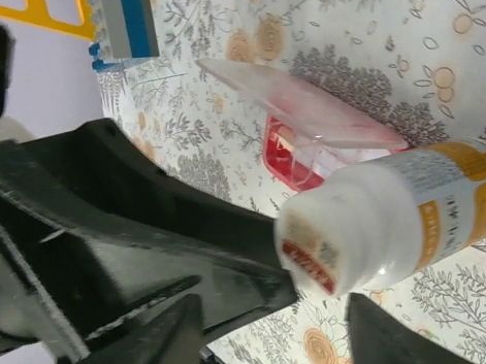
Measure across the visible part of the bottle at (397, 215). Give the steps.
Real size ≈ 4.5 cm
Endpoints: (370, 161), (423, 267)
Size in pixels = √((423 - 370)² + (267 - 161)²) = 119 px
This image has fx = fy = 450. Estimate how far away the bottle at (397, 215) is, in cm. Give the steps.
Distance = focal length × real size / size in pixels = 450 × 4.5 / 119 = 17.0 cm
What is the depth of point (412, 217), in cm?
15.9
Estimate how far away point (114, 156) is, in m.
0.198
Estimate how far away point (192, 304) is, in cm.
13.3
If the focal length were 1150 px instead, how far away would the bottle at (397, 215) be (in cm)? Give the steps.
Distance = focal length × real size / size in pixels = 1150 × 4.5 / 119 = 43.5 cm
